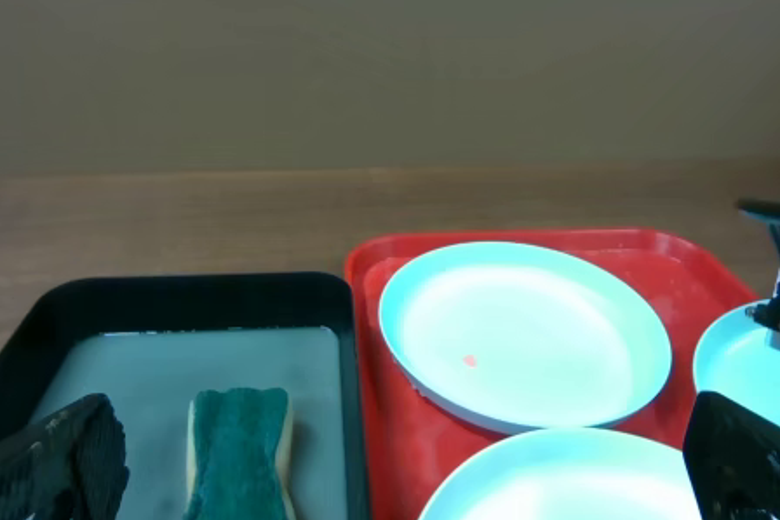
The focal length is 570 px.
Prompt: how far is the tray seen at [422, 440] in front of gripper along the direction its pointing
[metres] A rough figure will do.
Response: 0.15 m.

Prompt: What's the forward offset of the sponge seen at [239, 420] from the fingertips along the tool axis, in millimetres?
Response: 133 mm.

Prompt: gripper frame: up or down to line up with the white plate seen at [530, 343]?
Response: Down.

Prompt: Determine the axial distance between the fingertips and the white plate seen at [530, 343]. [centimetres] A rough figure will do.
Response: 23 cm.

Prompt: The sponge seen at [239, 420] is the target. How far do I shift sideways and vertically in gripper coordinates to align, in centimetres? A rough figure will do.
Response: Left by 8 cm and down by 13 cm.

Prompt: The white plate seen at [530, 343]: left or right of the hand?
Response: Right.

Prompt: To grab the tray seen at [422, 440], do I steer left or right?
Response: Right.

